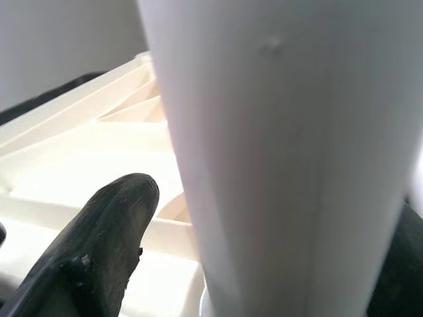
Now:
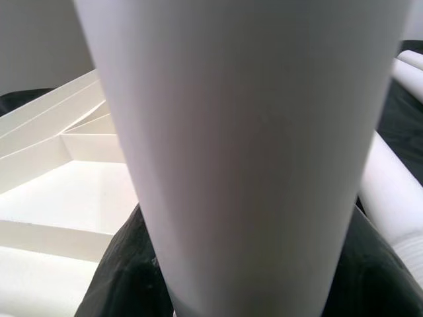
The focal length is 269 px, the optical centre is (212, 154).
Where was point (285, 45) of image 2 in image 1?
out of view
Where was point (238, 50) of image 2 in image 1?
out of view
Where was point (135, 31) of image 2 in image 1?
out of view
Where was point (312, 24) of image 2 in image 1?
out of view
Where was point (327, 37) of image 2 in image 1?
out of view
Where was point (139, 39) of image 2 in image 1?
out of view
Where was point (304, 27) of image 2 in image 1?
out of view
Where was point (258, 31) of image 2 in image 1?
out of view
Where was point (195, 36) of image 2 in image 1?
out of view
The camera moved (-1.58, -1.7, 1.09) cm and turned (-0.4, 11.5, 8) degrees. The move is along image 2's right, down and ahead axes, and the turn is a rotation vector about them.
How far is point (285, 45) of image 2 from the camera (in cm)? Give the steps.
Same point in image 1: out of view, so can't triangulate
Estimated depth ≈ 4.2 cm
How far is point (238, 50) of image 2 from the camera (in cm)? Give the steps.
Same point in image 1: out of view, so can't triangulate
Estimated depth ≈ 4.2 cm
